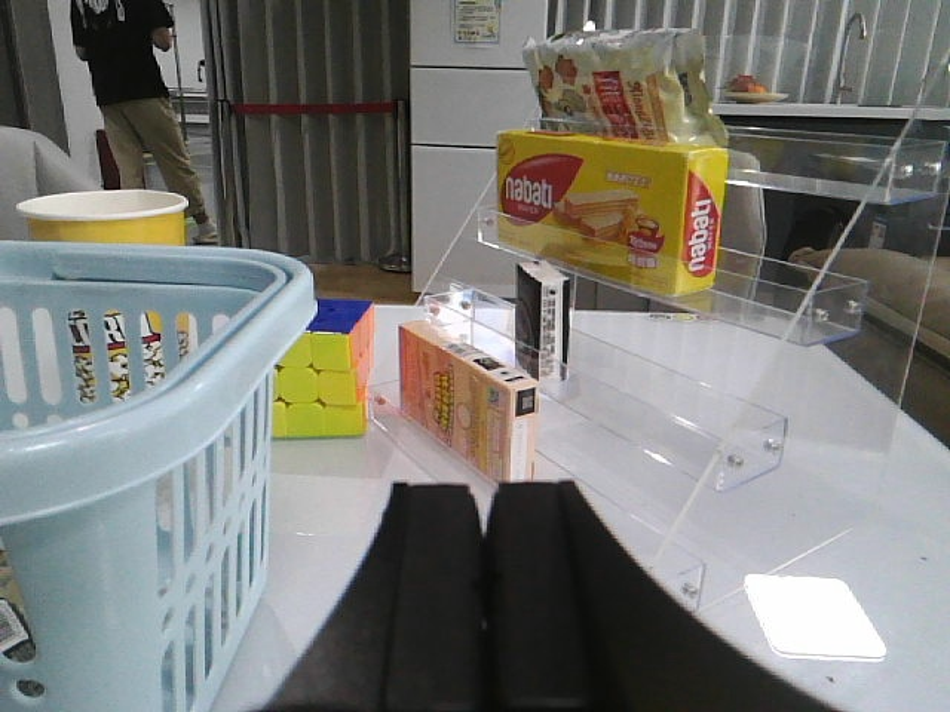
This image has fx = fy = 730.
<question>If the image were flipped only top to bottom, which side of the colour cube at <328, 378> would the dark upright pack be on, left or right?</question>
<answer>Right.</answer>
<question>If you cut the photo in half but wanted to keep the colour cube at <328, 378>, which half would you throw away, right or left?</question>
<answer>Right.</answer>
